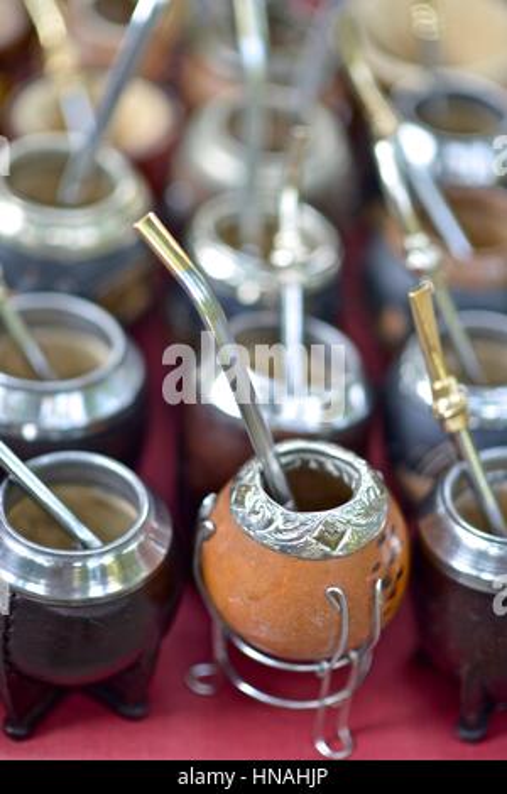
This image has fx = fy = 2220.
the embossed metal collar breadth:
2 inches.
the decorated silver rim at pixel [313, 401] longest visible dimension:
3 inches.
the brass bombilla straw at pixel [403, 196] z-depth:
37 inches.
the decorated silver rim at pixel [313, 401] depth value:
35 inches.
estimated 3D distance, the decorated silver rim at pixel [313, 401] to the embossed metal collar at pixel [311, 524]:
4 inches.
